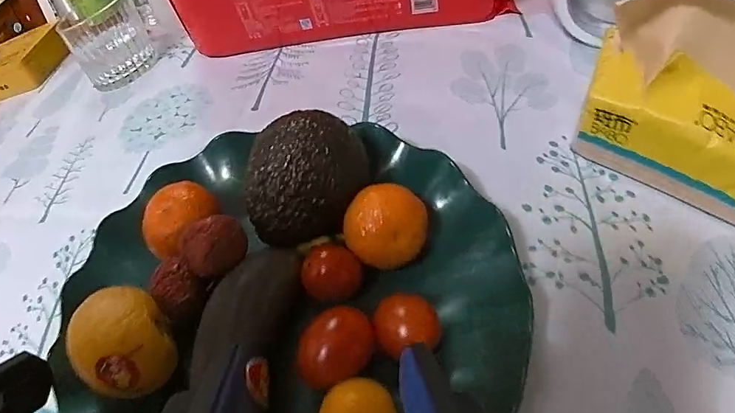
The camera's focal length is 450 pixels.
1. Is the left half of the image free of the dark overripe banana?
No.
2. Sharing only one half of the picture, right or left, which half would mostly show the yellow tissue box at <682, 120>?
Right.
